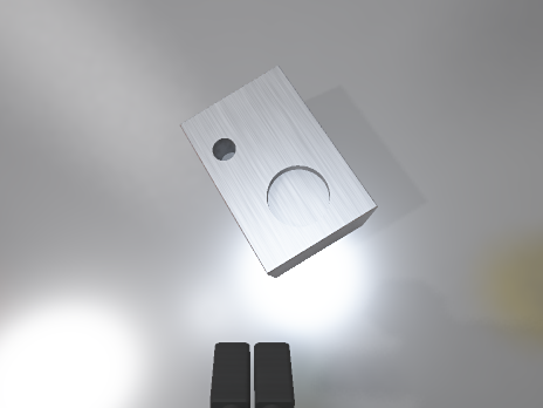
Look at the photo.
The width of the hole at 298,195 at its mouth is 1 in.
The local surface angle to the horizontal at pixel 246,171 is 0 degrees.
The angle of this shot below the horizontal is 77 degrees.
